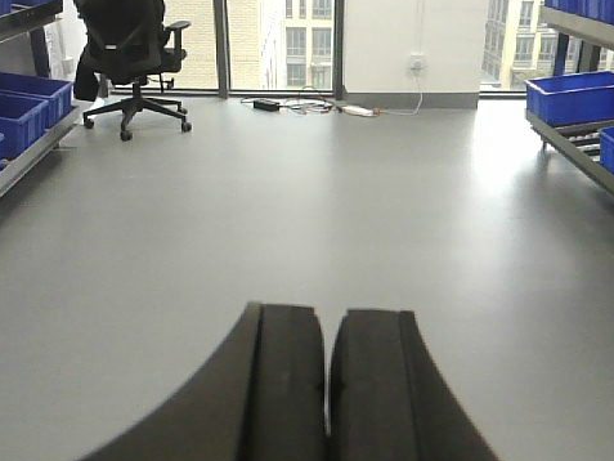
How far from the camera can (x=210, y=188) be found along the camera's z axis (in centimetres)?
286.2

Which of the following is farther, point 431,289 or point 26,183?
point 26,183

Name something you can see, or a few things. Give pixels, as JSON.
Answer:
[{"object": "windows", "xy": [283, 8]}]

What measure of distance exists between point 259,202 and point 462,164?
3.574ft

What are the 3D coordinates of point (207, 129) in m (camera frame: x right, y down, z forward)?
(-0.583, -0.594, 3.758)

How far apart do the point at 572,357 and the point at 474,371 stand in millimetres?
280

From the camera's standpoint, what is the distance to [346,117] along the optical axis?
396.5cm

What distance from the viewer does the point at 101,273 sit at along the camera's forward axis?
213.9 cm

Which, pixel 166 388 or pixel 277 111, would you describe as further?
pixel 277 111

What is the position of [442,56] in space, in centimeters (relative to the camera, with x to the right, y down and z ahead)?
(87.5, -113.2, 413.1)

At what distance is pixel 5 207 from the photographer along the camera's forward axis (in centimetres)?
266.4

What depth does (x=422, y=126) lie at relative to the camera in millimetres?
3759

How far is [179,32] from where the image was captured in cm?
364.0

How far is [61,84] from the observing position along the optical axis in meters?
3.117

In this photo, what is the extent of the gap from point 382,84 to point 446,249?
2.210 metres

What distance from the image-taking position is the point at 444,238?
237.1cm

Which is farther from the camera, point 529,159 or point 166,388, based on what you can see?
point 529,159

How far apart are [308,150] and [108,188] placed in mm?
1045
